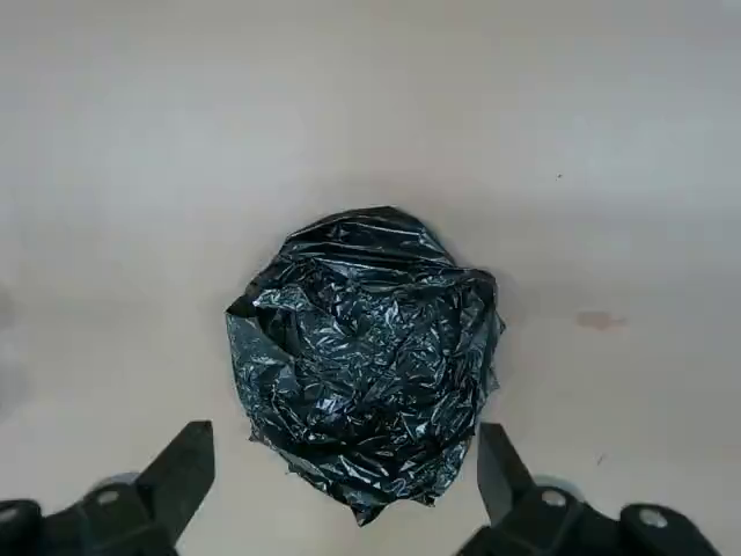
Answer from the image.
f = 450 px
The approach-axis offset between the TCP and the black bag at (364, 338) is 403mm.
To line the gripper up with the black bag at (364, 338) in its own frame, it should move 9mm to the left and 69mm down.
